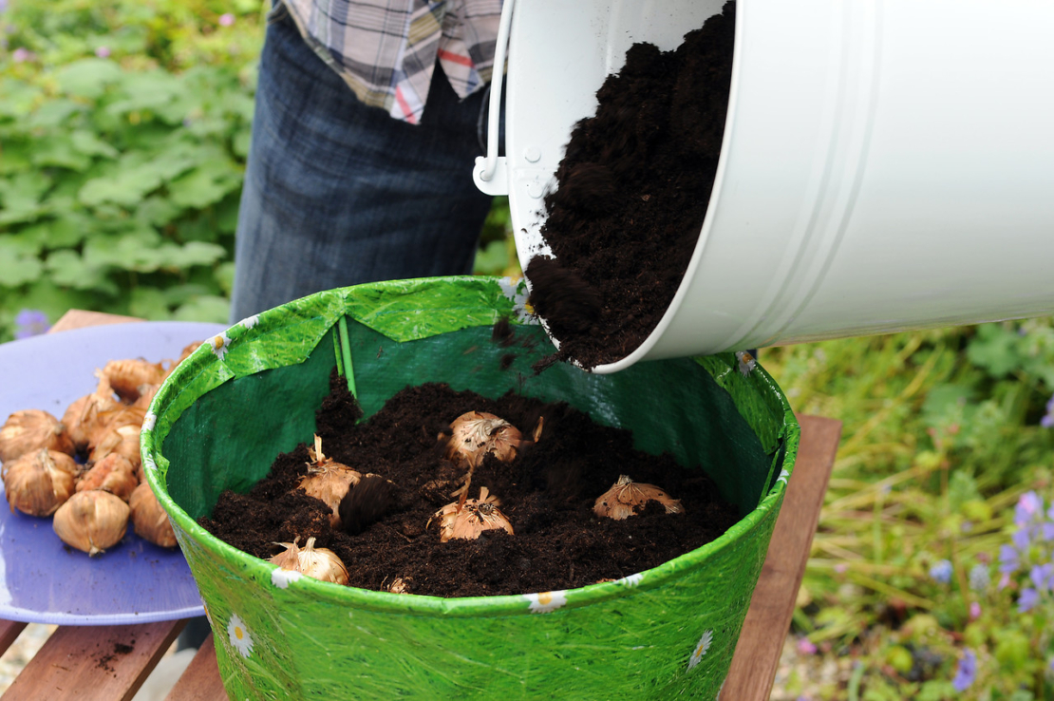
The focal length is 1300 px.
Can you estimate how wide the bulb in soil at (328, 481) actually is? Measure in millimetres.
The bulb in soil at (328, 481): about 35 millimetres.

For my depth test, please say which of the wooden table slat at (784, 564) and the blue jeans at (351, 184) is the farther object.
It's the blue jeans.

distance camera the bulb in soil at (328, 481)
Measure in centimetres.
It's about 74.5 centimetres away.

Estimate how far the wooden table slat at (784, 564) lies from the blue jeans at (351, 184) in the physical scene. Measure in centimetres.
Around 42.3 centimetres.

